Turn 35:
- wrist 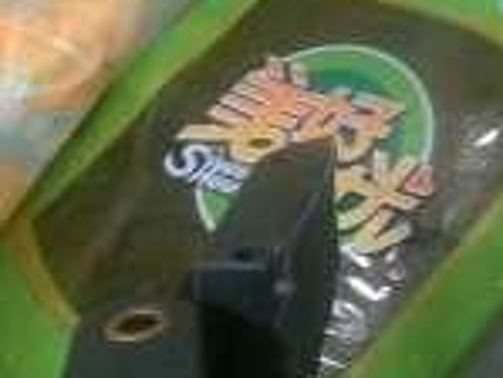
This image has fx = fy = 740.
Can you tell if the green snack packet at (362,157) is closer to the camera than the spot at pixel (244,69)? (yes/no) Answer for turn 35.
yes
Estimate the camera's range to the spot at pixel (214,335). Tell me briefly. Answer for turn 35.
The camera is 75 mm from the spot at pixel (214,335).
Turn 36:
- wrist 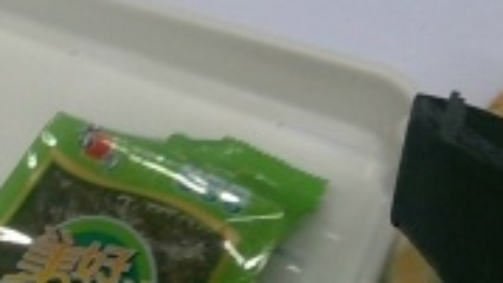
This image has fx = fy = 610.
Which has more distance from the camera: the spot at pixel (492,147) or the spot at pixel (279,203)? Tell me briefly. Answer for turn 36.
Farther: the spot at pixel (279,203)
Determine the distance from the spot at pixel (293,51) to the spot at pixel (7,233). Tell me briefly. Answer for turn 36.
About 134 mm apart.
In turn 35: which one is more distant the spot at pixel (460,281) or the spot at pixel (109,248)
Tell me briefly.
the spot at pixel (109,248)
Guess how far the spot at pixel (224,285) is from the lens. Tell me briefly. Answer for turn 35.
Close to 74 mm.
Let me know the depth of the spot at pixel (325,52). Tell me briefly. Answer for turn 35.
It's 158 mm away.
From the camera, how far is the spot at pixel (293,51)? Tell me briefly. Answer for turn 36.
I'd say 253 mm.
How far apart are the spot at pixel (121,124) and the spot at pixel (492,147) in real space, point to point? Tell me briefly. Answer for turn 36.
It's about 214 mm.
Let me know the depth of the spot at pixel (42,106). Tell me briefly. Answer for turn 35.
It's roughly 164 mm from the lens.
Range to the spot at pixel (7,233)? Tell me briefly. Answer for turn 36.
It's roughly 225 mm from the lens.
